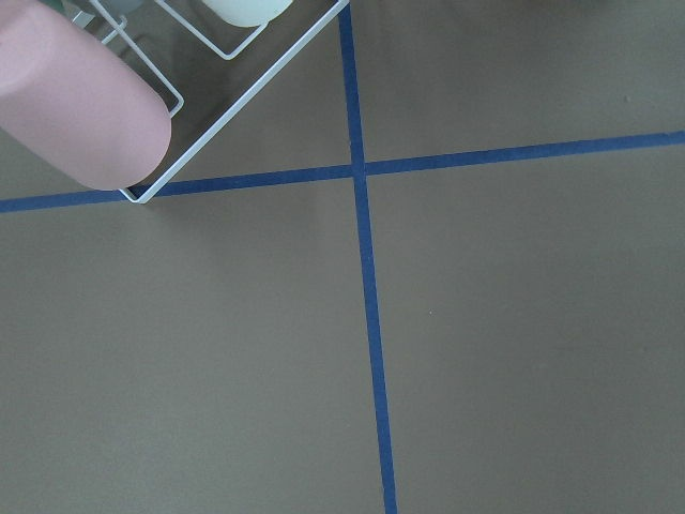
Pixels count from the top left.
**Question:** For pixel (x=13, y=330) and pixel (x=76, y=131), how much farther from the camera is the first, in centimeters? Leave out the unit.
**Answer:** 13.3

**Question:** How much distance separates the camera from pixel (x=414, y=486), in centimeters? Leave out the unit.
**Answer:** 39.5

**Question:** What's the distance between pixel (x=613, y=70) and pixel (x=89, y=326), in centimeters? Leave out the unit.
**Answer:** 44.8

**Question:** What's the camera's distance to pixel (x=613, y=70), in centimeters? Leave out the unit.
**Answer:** 37.1

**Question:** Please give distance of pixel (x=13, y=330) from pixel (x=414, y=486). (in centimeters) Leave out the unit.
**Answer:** 34.3

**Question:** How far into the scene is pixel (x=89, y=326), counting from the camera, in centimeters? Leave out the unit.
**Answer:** 39.3

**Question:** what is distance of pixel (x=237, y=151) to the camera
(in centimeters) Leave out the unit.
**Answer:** 38.2

